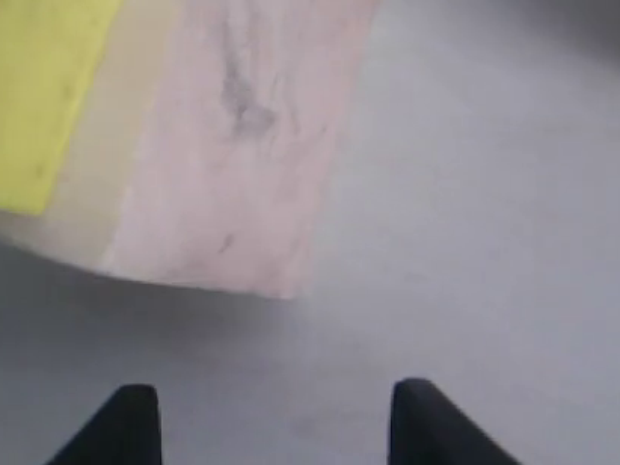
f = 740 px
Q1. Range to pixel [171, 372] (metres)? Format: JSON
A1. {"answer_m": 0.174}

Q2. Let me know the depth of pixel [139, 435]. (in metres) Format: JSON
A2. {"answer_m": 0.100}

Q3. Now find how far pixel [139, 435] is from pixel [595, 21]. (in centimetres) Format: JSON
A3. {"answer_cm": 12.1}

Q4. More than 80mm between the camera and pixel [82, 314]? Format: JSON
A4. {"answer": true}

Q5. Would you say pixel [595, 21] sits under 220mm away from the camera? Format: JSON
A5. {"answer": true}

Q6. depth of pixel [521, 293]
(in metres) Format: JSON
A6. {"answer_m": 0.153}

